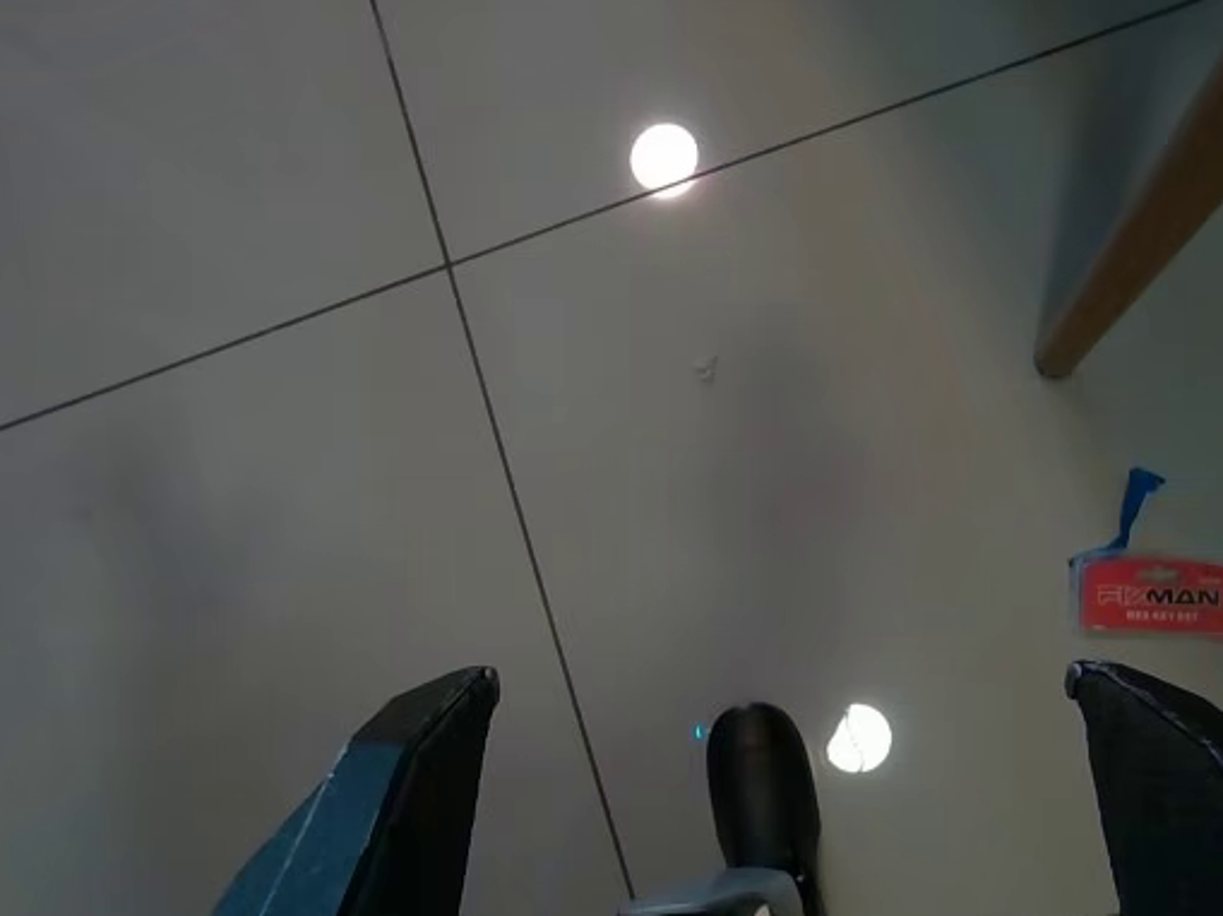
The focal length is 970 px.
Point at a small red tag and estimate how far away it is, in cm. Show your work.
Location: (1130, 592)
Edge pixels: (1153, 632), (1157, 560)
Size in the image = √((1157 - 1153)² + (632 - 560)²) = 72 px
Real size ≈ 4.9 cm
Depth = focal length × real size / size in the image = 970 × 4.9 / 72 = 66.0 cm
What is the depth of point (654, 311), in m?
0.711
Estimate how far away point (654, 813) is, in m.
0.694
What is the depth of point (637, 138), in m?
0.717
